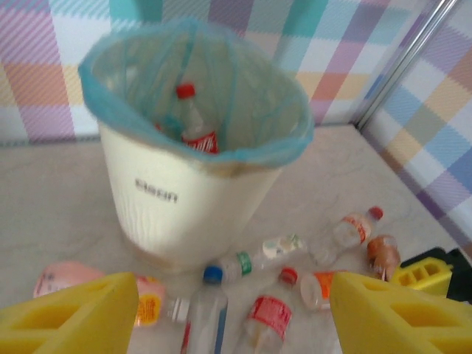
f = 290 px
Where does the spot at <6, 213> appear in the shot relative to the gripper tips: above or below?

above

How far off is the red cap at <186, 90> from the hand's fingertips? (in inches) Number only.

16.5

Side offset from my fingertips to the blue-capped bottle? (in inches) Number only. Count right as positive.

-1.5

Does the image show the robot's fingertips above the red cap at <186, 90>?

no

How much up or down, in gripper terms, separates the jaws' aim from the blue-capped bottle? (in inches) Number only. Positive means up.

-11.7

